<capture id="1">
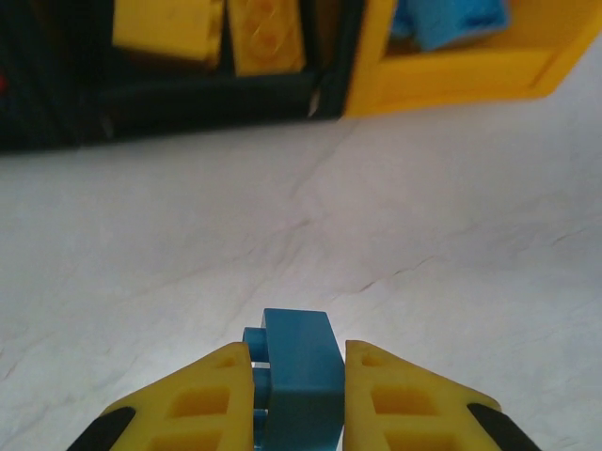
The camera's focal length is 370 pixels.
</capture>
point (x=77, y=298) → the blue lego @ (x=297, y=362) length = 154mm
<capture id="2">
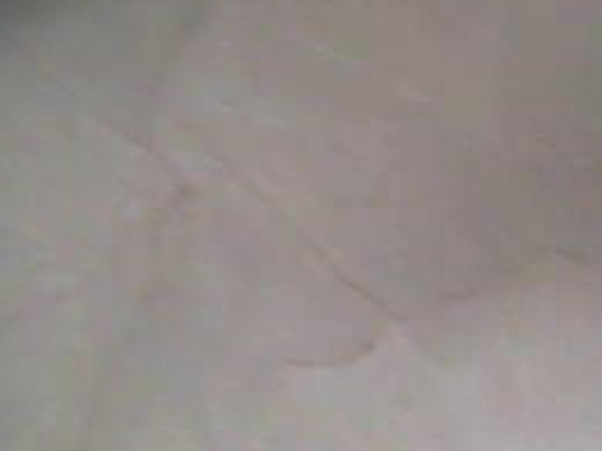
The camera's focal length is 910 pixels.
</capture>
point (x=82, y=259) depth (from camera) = 230mm
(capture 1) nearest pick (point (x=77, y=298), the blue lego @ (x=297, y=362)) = the blue lego @ (x=297, y=362)
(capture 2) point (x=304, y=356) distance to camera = 206mm
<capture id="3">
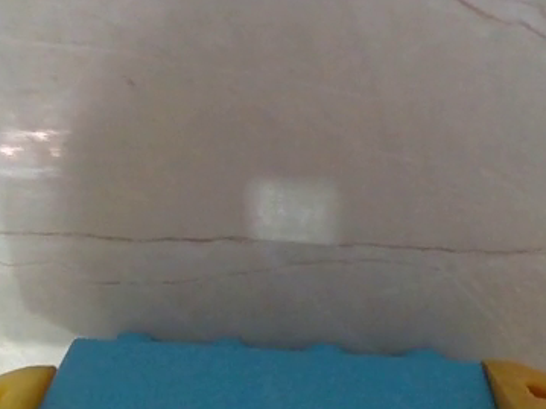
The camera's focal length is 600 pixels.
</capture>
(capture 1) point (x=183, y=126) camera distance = 162mm
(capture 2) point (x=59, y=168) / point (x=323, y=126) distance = 71mm
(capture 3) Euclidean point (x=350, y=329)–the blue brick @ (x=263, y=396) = 21mm
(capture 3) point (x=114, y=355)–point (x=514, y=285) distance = 61mm
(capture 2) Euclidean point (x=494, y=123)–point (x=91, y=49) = 97mm
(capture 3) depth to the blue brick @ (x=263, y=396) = 84mm
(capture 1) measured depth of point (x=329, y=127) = 209mm
